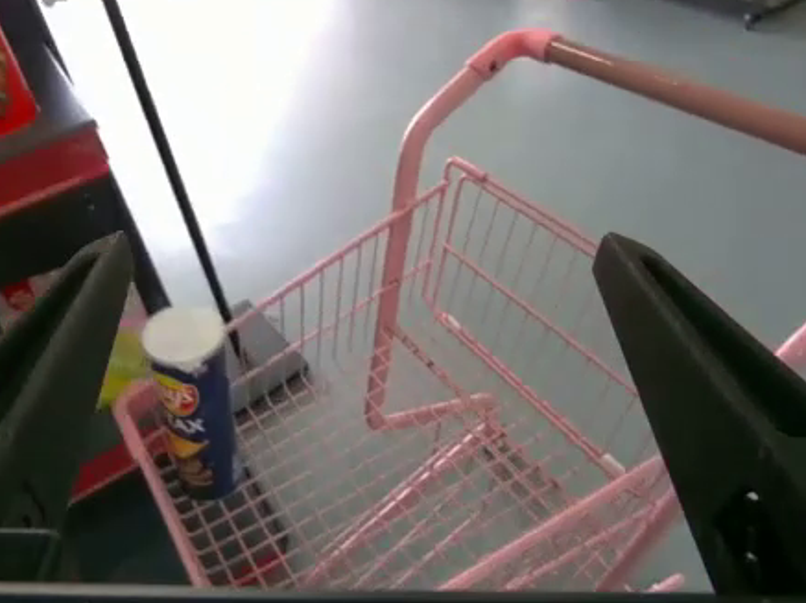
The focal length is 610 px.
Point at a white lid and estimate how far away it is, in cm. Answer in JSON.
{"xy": [187, 329], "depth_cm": 50.3}
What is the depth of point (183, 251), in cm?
190.5
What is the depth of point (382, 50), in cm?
276.1
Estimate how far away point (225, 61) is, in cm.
278.6
